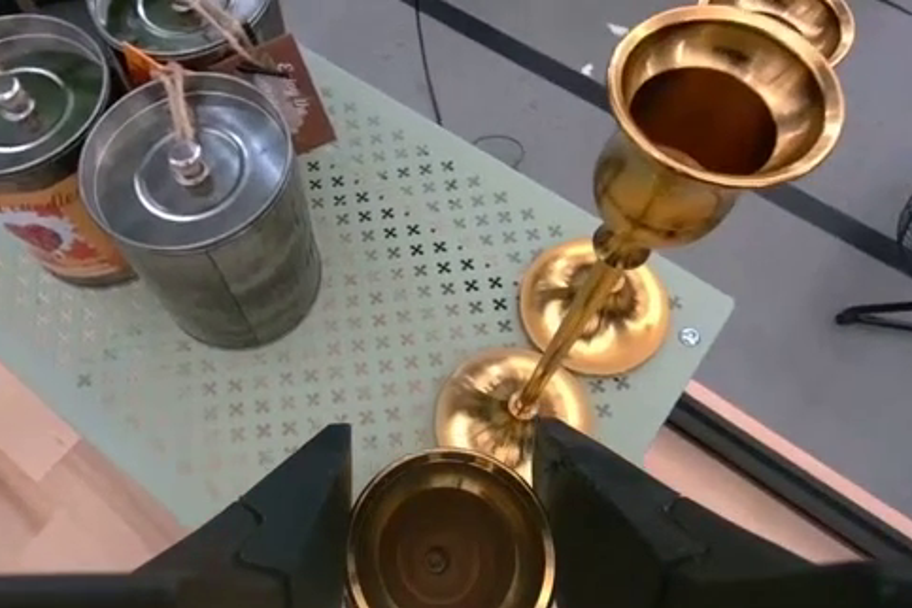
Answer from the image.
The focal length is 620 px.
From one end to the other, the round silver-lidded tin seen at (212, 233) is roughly 4.4 inches.
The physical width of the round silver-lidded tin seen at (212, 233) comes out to 2.7 inches.
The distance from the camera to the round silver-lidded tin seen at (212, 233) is 8.1 inches.
